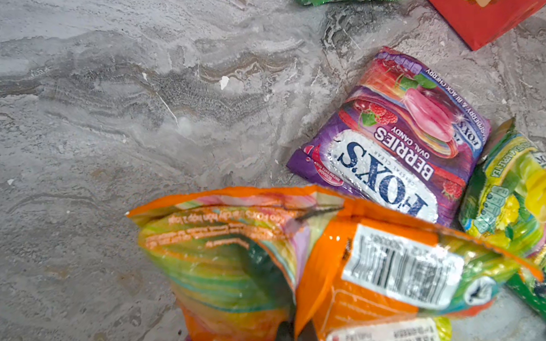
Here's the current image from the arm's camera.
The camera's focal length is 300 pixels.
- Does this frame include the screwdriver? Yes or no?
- No.
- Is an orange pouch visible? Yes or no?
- Yes.
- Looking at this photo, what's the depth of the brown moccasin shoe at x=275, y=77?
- No brown moccasin shoe in this image.
